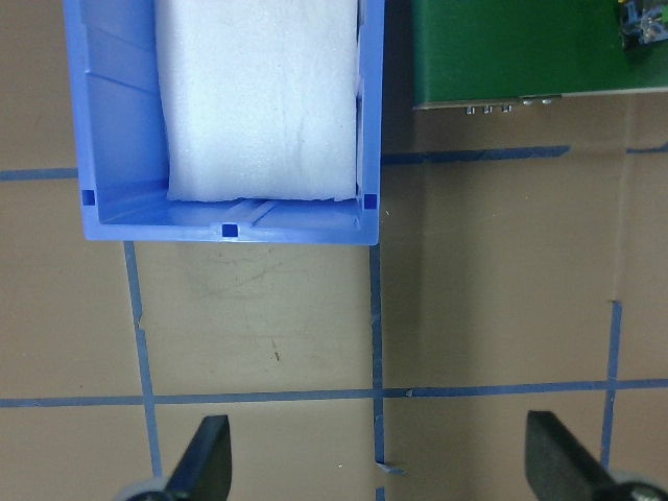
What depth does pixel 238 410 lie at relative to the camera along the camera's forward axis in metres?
0.512

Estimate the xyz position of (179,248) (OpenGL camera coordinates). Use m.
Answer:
(-0.155, 0.003, -0.477)

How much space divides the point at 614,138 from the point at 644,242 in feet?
0.352

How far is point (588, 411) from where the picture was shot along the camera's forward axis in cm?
50.8

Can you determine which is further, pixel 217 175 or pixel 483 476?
pixel 483 476

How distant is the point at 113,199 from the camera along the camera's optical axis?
1.140 ft

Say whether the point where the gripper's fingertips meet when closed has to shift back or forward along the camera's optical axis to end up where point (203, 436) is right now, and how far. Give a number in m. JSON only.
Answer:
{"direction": "back", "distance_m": 0.030}

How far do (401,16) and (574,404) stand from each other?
16.66 inches

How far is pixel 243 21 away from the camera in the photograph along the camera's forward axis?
1.316 feet

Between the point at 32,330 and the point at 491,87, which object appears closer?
the point at 491,87

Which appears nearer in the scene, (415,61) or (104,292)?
(415,61)

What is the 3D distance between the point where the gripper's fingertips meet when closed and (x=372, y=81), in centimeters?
22.4

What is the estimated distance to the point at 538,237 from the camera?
0.470 m

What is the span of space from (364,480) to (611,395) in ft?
0.904

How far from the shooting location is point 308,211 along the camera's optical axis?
1.318 feet

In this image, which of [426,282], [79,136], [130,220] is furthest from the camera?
[426,282]

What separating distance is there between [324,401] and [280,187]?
0.231 m

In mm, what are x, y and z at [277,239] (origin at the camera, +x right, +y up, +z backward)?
(-41, 9, -330)

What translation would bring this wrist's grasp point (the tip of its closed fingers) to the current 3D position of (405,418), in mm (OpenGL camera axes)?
(60, -117, -351)

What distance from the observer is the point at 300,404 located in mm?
509

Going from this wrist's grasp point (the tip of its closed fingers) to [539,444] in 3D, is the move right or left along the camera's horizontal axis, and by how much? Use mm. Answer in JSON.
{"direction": "right", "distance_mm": 44}

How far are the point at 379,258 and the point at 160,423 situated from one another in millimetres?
293

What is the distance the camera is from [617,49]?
36.4 cm

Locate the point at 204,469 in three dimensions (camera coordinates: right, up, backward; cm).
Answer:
(-3.3, -5.3, -11.8)

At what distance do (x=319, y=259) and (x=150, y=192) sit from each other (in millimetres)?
166

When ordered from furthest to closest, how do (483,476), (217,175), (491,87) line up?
(483,476) → (217,175) → (491,87)

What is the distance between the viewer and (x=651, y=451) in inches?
20.36
